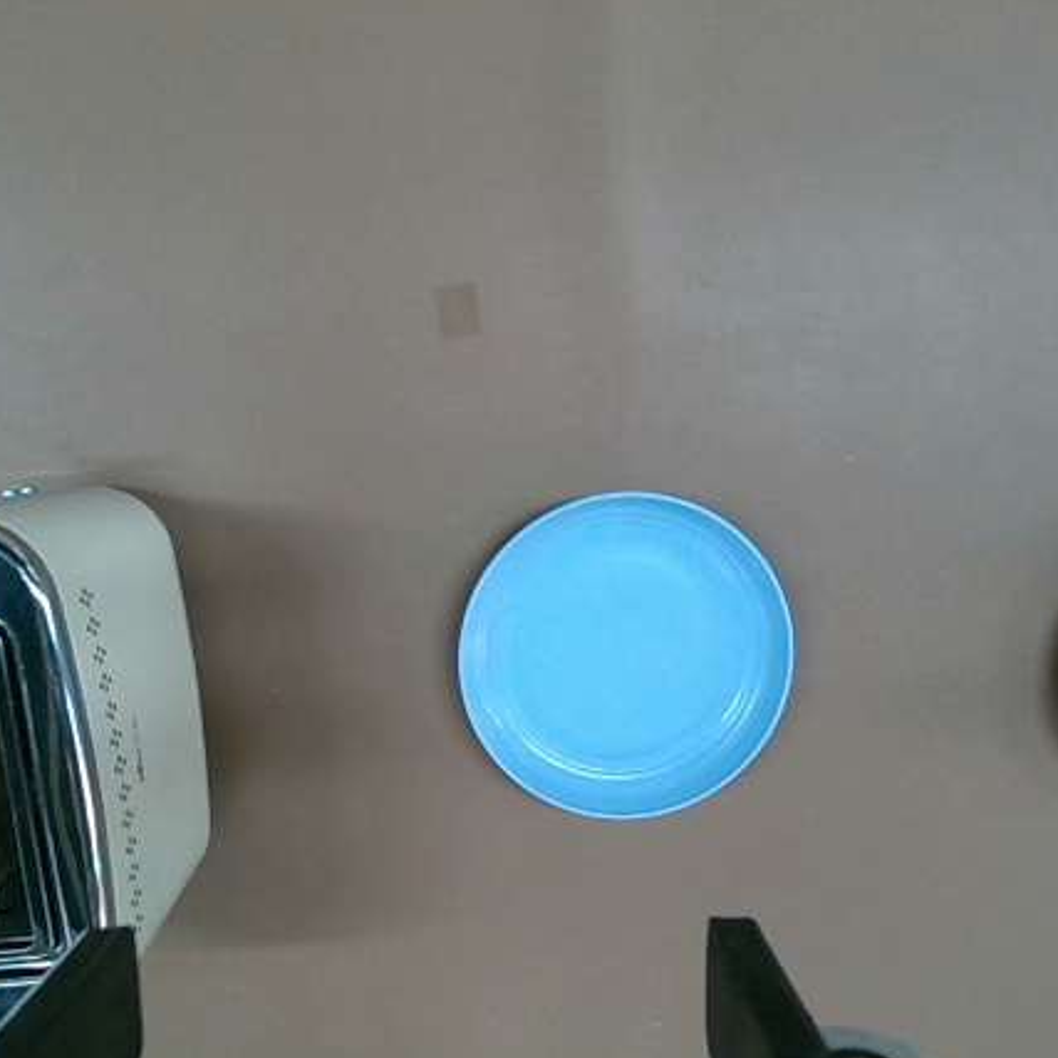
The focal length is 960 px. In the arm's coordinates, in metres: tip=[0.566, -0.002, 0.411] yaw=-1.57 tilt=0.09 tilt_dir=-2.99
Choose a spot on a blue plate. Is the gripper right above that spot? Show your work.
Blue plate: at (628, 620)
Going straight down, the gripper lands at: (464, 561)
Offset right in the image: about 0.097 m
Offset up in the image: about -0.037 m
Image right, in the arm's axes = (cos(yaw), sin(yaw)) = (cos(-1.57), sin(-1.57)) = (0.001, -1.000)
Image up, in the arm's axes = (-sin(yaw), cos(yaw)) = (1.000, 0.001)
Move = offset right * image right + offset up * image up = 0.097 * (0.001, -1.000) + (-0.037) * (1.000, 0.001) = (-0.037, -0.097) m
New position = tip + move = (0.566, -0.002) + (-0.037, -0.097) = (0.529, -0.099) m
Length of the move = sqrt((-0.037)^2 + (-0.097)^2) = 0.104 m
Lined up (within 0.02 m)? 0.104 >= 0.02, so no
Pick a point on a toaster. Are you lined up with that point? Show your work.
Toaster: at (6, 620)
Going straight down, the gripper lands at: (464, 561)
Offset right in the image: about -0.186 m
Offset up in the image: about 0.009 m, ignoring height (the point only appears below the landing spot because of the viewpoint)
Image right, in the arm's axes = (cos(yaw), sin(yaw)) = (cos(-1.57), sin(-1.57)) = (0.001, -1.000)
Image up, in the arm's axes = (-sin(yaw), cos(yaw)) = (1.000, 0.001)
Move = offset right * image right + offset up * image up = -0.186 * (0.001, -1.000) + 0.009 * (1.000, 0.001) = (0.009, 0.186) m
New position = tip + move = (0.566, -0.002) + (0.009, 0.186) = (0.575, 0.184) m
Length of the move = sqrt(0.009^2 + 0.186^2) = 0.186 m
Lined up (within 0.02 m)? 0.186 >= 0.02, so no
